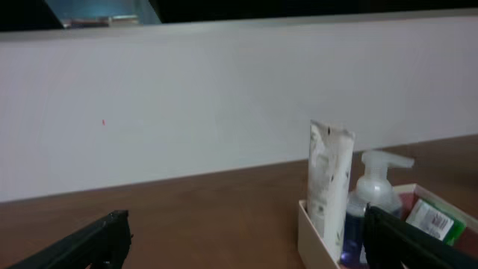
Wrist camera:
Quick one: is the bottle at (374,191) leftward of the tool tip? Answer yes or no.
no
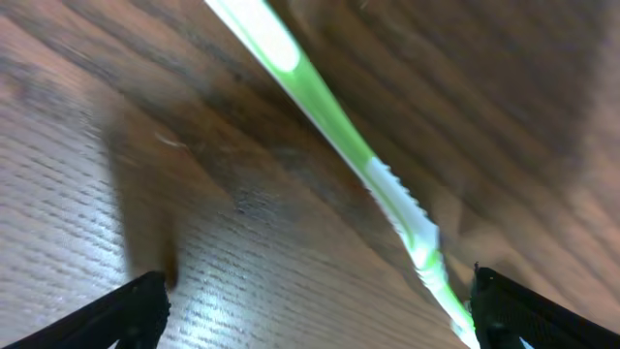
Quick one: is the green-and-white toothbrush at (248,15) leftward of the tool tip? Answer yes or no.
yes
